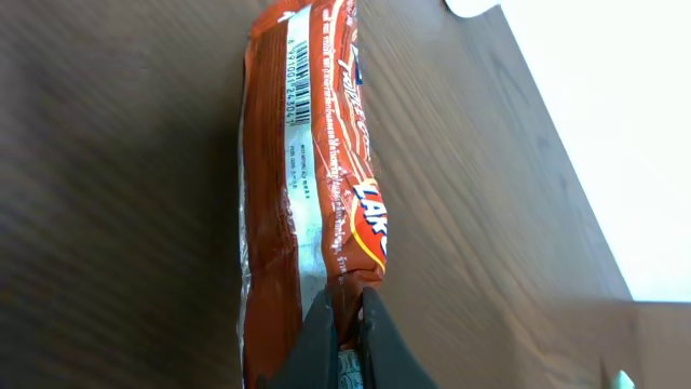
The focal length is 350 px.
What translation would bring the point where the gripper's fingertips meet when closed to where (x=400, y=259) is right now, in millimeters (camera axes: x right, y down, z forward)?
(33, 3, 102)

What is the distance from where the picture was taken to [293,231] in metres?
0.095

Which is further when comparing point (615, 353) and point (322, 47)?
point (615, 353)

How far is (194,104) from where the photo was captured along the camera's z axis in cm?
12.8

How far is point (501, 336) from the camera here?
26.6cm

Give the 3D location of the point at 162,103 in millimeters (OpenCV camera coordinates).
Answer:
(-62, -31, 120)

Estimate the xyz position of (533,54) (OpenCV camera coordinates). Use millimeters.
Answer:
(232, -167, 421)

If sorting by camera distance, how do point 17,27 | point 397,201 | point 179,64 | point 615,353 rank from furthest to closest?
point 615,353 → point 397,201 → point 179,64 → point 17,27

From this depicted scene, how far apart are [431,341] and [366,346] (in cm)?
15.7

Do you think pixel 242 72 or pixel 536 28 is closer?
pixel 242 72

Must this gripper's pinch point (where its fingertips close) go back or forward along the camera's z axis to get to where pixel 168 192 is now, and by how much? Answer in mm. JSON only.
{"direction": "forward", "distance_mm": 21}

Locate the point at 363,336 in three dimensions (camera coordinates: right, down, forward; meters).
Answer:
(0.004, 0.028, 0.069)

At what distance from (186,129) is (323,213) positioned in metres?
0.066

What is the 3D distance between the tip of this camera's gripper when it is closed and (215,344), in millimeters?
51

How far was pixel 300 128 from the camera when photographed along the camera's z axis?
0.100m

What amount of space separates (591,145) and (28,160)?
572mm

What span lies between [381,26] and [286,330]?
0.664 feet

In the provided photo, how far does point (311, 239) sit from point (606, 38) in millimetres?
449

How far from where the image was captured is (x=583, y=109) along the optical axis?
44.2 centimetres

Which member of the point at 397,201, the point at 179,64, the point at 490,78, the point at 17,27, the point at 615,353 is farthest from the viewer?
the point at 615,353

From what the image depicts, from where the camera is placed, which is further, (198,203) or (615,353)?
(615,353)

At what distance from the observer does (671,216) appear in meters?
0.508

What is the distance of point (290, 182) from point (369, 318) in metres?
0.043

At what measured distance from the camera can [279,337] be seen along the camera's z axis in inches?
3.59

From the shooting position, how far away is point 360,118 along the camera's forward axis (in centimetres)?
10.5

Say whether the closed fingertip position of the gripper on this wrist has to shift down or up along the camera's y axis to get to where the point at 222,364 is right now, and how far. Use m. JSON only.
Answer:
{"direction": "down", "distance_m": 0.024}

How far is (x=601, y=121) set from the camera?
44.4 centimetres
